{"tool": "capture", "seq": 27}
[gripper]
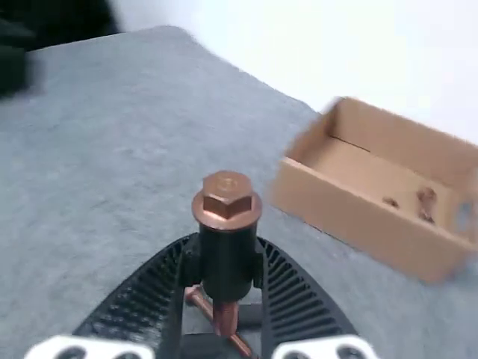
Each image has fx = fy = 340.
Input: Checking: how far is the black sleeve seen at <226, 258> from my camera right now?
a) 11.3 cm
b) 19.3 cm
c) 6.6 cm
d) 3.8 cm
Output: a)
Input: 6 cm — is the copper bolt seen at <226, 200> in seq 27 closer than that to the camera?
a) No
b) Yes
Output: a)
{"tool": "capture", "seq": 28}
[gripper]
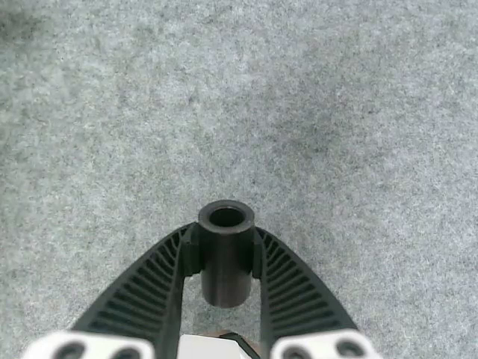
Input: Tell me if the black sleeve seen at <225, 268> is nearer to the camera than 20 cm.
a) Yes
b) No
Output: a)
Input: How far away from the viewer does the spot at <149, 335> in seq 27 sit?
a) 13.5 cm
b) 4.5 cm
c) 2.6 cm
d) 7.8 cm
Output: d)
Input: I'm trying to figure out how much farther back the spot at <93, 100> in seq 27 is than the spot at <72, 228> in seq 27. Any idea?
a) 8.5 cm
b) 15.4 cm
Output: b)
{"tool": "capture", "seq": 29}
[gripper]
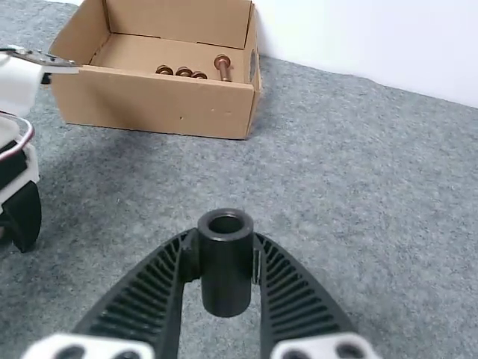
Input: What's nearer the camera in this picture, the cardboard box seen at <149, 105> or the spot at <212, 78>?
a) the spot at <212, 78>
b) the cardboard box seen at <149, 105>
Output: b)
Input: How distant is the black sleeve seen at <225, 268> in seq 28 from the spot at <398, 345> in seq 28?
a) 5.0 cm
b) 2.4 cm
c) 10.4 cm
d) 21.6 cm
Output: d)
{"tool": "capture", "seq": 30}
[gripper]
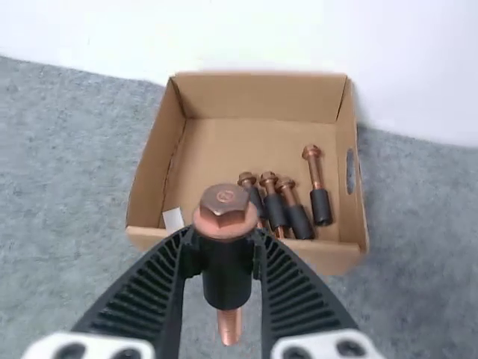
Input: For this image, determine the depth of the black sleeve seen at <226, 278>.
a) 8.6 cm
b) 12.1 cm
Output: b)
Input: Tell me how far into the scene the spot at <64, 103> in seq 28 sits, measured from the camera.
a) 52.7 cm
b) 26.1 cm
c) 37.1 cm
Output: b)
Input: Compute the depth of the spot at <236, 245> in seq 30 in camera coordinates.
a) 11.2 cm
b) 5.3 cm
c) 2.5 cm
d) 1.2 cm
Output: a)
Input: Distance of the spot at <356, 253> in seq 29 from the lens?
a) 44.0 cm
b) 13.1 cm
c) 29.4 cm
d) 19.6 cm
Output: c)
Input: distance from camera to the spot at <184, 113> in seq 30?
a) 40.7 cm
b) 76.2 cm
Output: a)
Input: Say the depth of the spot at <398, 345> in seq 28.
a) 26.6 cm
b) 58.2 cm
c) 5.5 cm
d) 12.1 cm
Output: a)
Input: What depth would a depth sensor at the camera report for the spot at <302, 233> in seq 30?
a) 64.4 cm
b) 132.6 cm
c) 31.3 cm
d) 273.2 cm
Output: c)
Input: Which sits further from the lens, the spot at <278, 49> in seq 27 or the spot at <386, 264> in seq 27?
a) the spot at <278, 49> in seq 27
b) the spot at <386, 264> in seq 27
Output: a)
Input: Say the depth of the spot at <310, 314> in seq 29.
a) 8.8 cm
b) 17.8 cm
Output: a)
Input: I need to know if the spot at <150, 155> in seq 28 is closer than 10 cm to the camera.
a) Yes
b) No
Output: b)
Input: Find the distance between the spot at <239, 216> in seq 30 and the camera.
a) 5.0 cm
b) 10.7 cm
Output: b)
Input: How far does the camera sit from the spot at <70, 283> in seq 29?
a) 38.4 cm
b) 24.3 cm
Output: b)
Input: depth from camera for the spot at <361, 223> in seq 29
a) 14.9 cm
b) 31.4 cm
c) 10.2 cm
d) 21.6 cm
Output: b)
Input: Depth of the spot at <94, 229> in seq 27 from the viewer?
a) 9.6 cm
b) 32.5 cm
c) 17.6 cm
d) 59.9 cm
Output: b)
